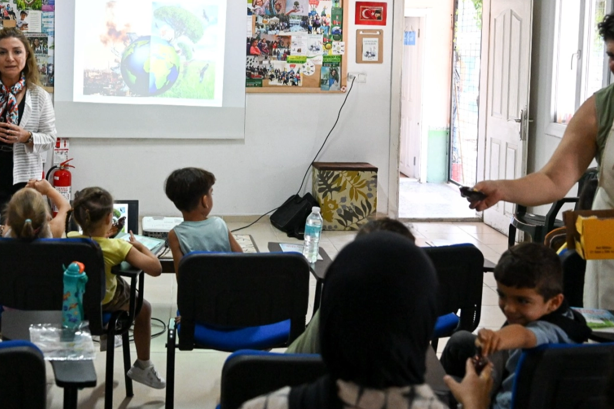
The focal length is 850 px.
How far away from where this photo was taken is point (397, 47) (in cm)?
754

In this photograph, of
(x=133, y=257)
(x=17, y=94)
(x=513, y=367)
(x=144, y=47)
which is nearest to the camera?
(x=513, y=367)

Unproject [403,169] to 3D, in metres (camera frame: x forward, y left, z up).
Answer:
(10.71, -1.21, 0.44)

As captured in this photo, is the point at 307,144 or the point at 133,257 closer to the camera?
the point at 133,257

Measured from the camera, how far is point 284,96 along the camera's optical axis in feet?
24.4

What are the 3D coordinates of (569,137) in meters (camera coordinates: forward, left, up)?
(2.73, -0.83, 0.21)

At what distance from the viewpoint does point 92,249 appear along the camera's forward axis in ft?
9.65

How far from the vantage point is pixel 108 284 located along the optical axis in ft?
10.8

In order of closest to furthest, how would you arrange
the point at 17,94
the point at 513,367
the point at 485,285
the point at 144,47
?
the point at 513,367
the point at 17,94
the point at 485,285
the point at 144,47

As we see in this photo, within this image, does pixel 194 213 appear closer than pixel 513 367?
No

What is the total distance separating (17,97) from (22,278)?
1477 millimetres

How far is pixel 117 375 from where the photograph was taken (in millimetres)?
3801

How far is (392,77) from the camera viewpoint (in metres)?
7.56

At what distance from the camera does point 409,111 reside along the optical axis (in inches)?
417

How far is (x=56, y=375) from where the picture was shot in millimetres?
2200

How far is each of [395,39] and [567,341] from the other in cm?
551

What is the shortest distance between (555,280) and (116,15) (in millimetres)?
5538

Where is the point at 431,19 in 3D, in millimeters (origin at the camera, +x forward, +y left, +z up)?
(10011, -1456, 2171)

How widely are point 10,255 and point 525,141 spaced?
4.91 metres

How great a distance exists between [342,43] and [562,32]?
1852 millimetres

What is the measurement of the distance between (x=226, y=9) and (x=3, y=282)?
464 centimetres

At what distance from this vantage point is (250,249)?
4.83m
